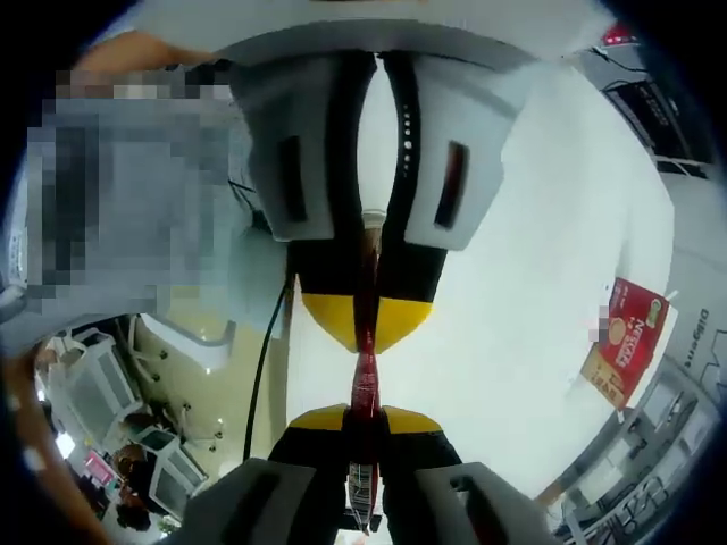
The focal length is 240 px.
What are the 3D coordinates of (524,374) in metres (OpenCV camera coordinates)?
(0.299, 0.151, 0.365)

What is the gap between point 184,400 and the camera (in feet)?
4.437

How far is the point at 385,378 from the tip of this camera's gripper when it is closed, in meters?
0.236

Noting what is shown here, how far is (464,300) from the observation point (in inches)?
12.42

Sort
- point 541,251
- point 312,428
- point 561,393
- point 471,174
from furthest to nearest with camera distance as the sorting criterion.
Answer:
point 561,393 > point 541,251 > point 312,428 > point 471,174

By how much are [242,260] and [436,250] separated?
1.543 feet

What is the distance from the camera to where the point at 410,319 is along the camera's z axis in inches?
3.54

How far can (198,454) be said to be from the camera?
5.189ft

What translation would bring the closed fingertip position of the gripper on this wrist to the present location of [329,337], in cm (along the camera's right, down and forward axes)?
(-6.2, 0.5, 20.0)

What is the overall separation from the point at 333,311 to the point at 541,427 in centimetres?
68.0

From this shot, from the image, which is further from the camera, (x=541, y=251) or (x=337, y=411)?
(x=541, y=251)

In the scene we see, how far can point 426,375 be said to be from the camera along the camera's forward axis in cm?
35.2

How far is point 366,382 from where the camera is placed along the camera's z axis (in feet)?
0.339

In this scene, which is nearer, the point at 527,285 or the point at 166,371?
the point at 527,285

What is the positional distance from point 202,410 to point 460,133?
208.8 centimetres

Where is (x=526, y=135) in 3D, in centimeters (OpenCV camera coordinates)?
(24.0, -23.9, 23.9)

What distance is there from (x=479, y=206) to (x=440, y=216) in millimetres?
12

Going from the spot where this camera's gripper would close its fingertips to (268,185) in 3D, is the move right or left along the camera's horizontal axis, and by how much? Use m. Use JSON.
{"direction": "left", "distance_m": 0.039}

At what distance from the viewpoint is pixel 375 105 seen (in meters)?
0.234

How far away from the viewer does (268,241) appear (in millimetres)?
459

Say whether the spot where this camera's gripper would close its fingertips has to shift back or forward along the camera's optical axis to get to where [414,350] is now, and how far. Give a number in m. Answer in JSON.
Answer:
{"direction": "forward", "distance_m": 0.209}

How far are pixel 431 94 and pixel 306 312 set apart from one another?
30.3 centimetres

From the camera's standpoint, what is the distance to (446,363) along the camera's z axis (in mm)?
347

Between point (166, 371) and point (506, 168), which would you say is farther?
point (166, 371)

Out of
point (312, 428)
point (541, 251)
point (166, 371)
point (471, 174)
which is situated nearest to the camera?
point (471, 174)

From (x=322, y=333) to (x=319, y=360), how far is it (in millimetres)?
46

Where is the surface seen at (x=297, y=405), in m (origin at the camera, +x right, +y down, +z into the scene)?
(-0.118, 0.191, 0.367)
